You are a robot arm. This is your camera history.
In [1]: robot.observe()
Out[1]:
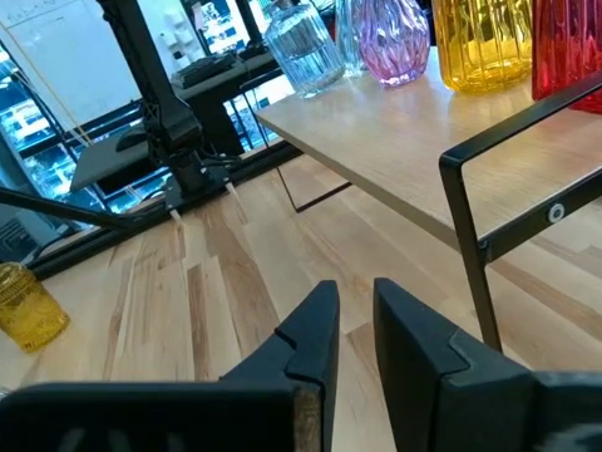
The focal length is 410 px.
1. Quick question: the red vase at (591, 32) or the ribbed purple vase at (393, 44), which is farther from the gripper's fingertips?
ribbed purple vase
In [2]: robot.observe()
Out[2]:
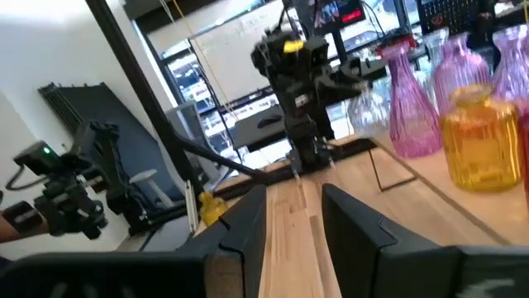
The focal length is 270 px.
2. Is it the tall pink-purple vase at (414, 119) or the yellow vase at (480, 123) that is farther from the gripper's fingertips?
tall pink-purple vase
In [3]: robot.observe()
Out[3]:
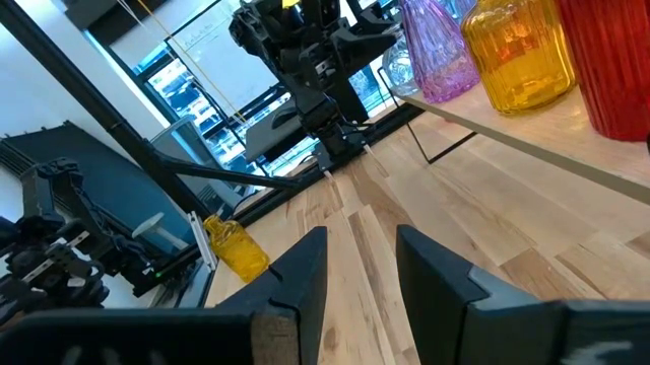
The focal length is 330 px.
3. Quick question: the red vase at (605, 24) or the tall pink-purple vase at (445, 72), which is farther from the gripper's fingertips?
tall pink-purple vase
